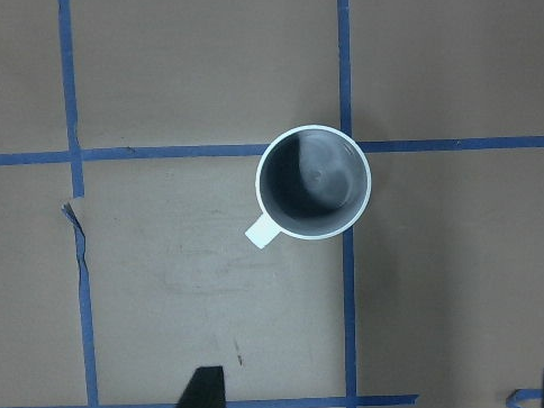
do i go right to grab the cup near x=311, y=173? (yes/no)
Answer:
no
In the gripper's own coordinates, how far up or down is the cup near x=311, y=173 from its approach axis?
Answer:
up 4.0cm
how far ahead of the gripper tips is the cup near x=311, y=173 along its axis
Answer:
about 31.5cm
